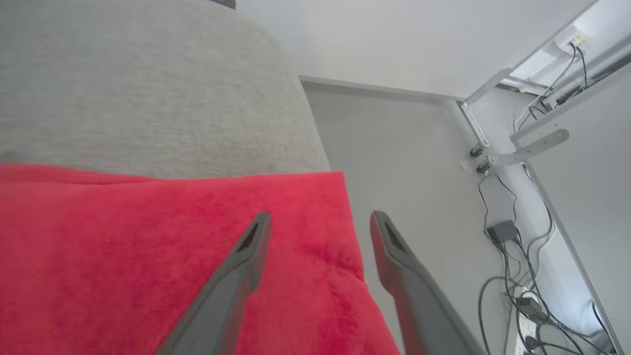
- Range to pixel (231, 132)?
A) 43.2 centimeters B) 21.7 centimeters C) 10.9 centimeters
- B)
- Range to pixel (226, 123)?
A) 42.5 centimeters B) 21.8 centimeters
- B)
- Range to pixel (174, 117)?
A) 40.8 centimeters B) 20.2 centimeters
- B)
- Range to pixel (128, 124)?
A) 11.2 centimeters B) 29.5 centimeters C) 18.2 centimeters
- C)
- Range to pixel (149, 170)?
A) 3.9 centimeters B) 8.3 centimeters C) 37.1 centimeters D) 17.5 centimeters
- D)
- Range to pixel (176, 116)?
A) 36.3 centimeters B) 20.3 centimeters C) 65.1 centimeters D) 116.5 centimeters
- B)
